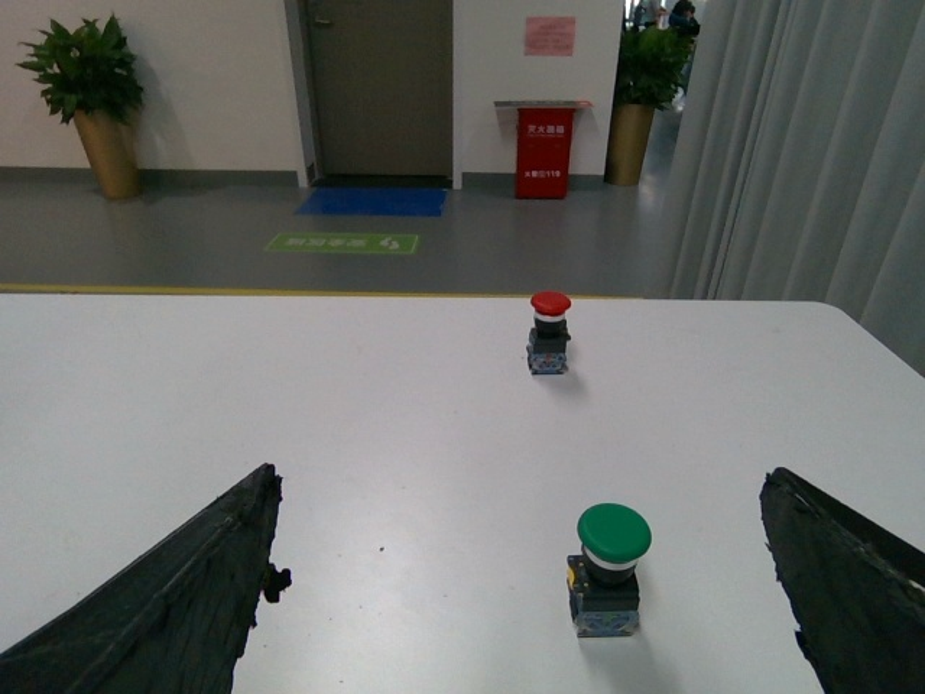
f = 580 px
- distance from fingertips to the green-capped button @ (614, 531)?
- 21.4 cm.
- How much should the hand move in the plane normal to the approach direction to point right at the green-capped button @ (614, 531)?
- Right: 6.8 cm, then down: 15.4 cm.
